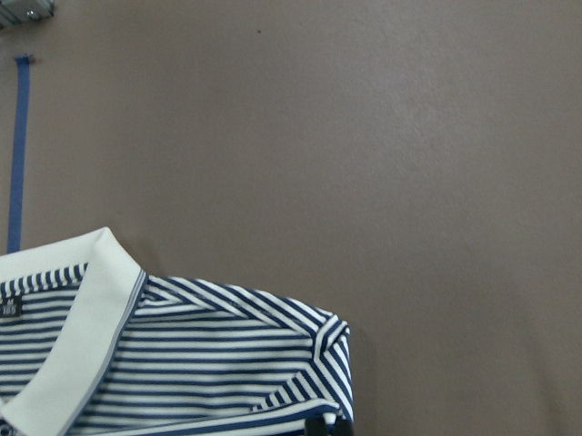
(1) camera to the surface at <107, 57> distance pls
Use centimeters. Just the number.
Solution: 31.3
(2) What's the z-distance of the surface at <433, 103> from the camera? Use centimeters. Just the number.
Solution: 26.7
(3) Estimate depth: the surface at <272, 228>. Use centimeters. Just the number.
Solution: 26.2
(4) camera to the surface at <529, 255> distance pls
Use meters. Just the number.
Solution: 0.236
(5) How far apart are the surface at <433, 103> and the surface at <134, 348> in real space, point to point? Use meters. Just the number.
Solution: 0.238
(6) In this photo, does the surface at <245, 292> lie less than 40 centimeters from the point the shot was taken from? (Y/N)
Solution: Y
